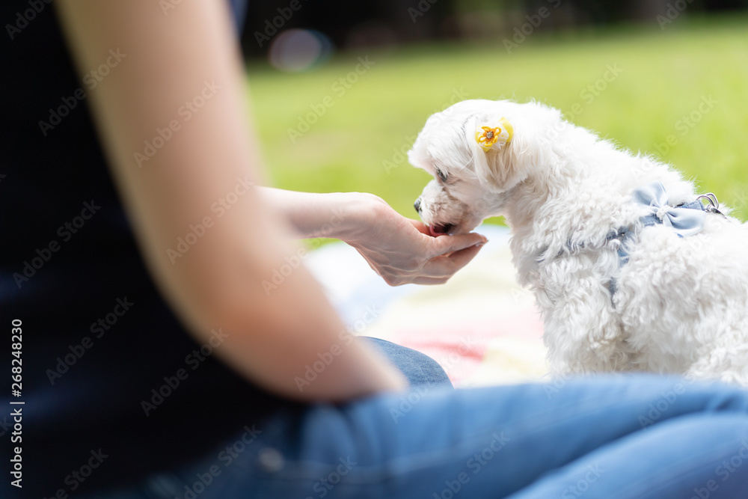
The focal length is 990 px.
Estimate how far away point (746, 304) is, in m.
0.84
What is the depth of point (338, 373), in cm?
65.1
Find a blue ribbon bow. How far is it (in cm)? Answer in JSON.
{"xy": [669, 213], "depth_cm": 88.9}
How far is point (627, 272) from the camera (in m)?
0.89
